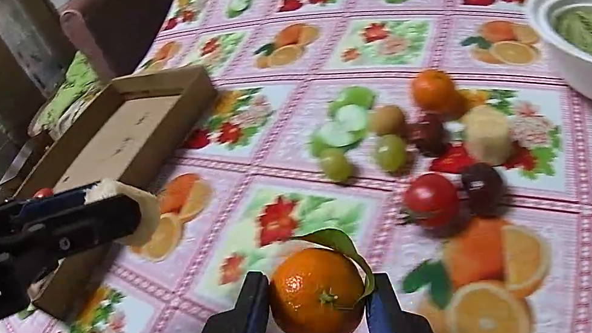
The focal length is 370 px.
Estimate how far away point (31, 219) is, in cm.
14.9
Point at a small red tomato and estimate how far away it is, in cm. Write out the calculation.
Location: (430, 201)
Opposite edges: (426, 174), (435, 228)
Apparent span = sqrt((435 - 426)^2 + (228 - 174)^2) = 55 px
True span ≈ 3.2 cm
Distance = focal length * true span / apparent span = 370 * 3.2 / 55 = 21.5 cm
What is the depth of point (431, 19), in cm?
36.4
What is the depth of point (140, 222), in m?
0.16
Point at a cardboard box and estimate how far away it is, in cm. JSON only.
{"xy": [142, 117], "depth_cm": 42.9}
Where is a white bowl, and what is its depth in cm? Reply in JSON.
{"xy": [577, 70], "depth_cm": 20.3}
